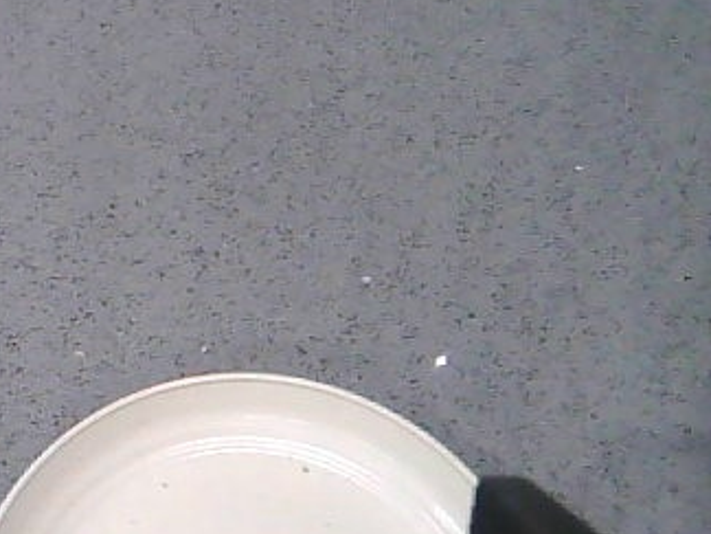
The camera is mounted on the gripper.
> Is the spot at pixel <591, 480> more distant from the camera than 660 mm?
no
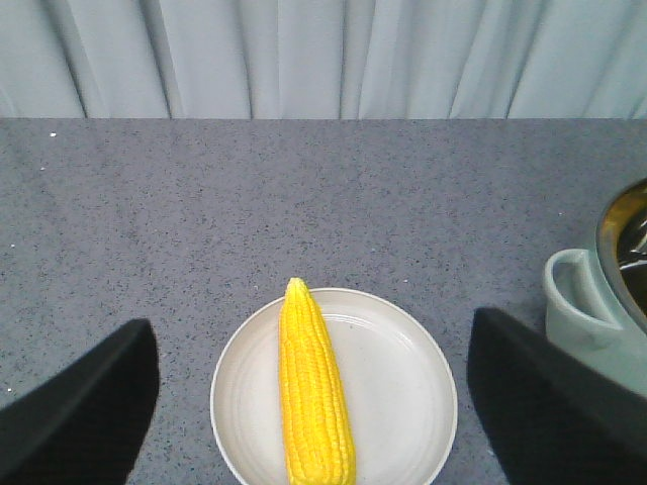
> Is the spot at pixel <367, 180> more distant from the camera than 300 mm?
yes
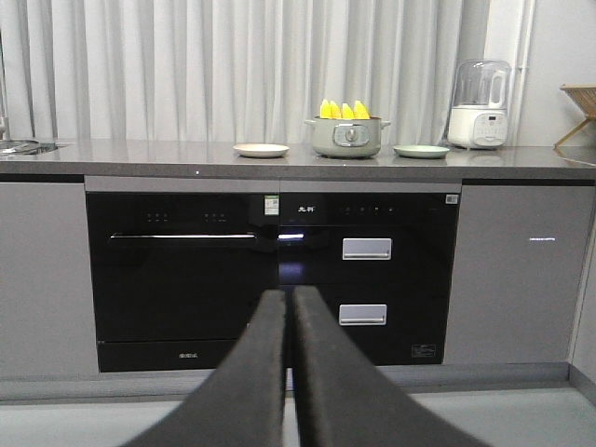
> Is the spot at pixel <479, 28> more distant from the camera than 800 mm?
yes
